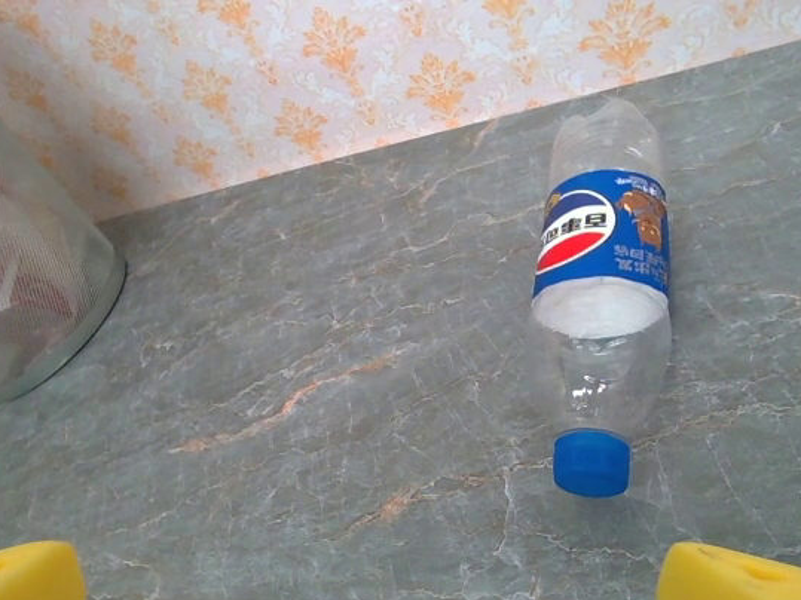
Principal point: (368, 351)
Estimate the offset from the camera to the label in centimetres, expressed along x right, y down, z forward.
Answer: [11.6, -6.0, 28.4]
